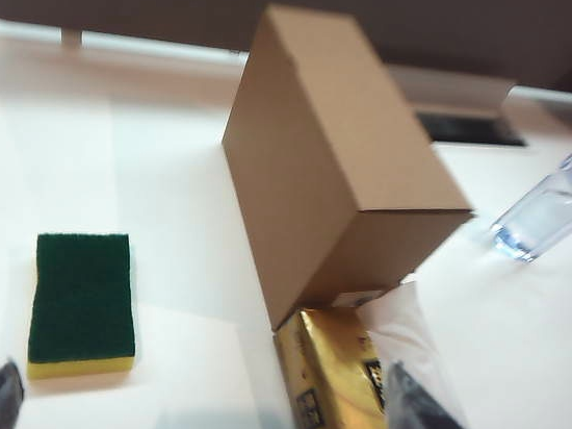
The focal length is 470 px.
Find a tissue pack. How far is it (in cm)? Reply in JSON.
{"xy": [334, 379], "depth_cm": 33.2}
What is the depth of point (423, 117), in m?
0.751
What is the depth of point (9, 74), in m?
0.525
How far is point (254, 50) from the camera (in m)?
0.451
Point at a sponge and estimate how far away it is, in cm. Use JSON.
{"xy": [81, 303], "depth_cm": 34.6}
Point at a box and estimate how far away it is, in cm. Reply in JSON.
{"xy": [338, 159], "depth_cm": 31.4}
